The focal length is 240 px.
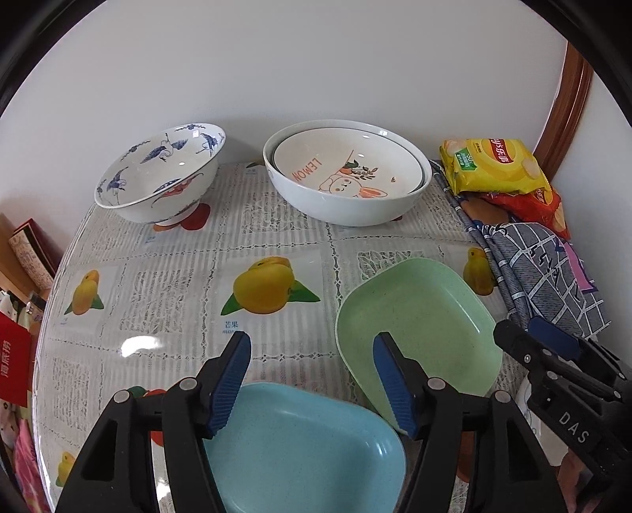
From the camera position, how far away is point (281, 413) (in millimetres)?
155

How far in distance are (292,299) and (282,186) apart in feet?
0.358

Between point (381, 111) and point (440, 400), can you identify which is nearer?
point (440, 400)

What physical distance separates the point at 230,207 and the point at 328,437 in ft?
0.885

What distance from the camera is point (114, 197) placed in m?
0.224

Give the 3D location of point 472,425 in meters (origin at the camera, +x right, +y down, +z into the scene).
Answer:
(0.056, 0.052, 0.059)

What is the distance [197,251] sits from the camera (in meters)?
0.246

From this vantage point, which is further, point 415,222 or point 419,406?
point 415,222

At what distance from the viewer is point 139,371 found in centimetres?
17.2

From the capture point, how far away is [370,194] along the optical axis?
0.287 metres

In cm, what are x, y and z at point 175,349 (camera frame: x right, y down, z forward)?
(-12.3, 6.7, 18.7)

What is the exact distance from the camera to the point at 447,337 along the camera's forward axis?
0.202 meters

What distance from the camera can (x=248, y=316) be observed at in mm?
207

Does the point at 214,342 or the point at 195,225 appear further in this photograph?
the point at 195,225

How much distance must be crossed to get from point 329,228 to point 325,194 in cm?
7.3

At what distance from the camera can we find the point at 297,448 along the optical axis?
0.144 meters

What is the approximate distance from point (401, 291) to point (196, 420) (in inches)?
7.99
